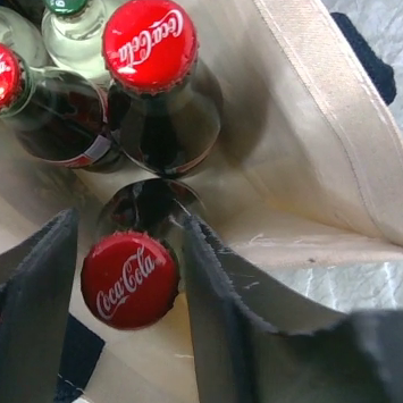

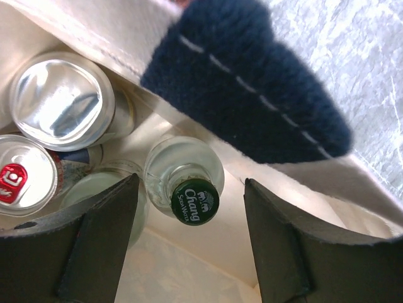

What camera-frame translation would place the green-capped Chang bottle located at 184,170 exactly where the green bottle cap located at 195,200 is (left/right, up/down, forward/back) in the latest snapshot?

right: 7 millimetres, down: 15 millimetres, back: 18 millimetres

